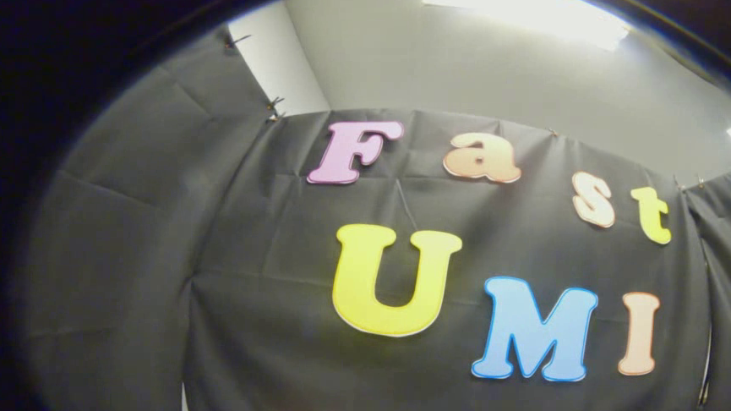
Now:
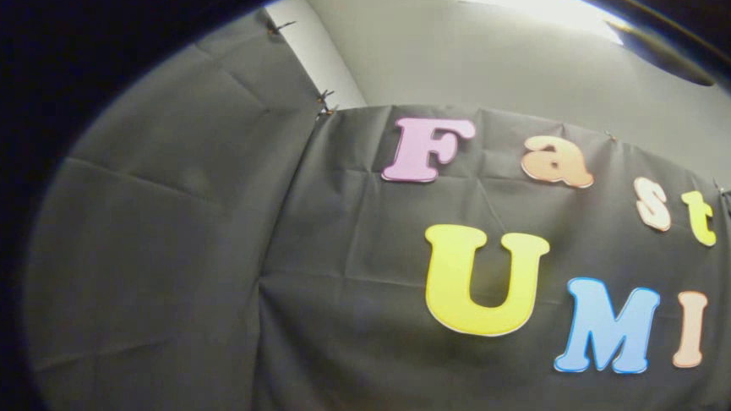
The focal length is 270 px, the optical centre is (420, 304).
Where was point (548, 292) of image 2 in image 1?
[465, 292]
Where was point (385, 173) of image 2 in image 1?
[310, 176]
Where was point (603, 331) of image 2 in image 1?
[528, 335]
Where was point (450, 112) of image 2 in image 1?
[383, 115]
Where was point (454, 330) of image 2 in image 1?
[359, 329]
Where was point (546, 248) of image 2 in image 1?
[458, 245]
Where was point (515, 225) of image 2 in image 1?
[429, 223]
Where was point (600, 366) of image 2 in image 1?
[526, 373]
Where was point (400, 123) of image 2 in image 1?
[333, 127]
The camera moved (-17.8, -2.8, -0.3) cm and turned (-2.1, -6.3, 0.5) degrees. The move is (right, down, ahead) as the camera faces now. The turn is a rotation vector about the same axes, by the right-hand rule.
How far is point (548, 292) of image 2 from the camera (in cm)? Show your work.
In image 1: (465, 292)
Lens distortion: too large to triangulate
Estimated depth ≈ 72.4 cm
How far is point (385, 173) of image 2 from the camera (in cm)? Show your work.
In image 1: (310, 176)
Lens distortion: too large to triangulate
Estimated depth ≈ 81.1 cm
